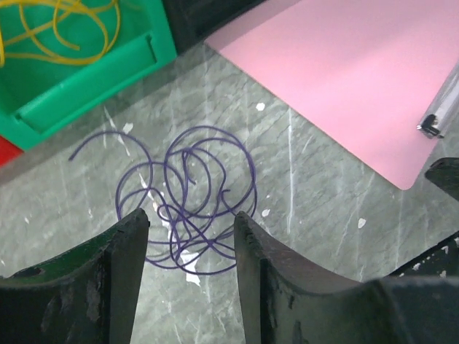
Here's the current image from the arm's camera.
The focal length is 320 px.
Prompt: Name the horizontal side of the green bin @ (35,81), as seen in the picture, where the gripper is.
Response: right

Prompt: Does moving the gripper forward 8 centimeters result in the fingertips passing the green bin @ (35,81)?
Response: no

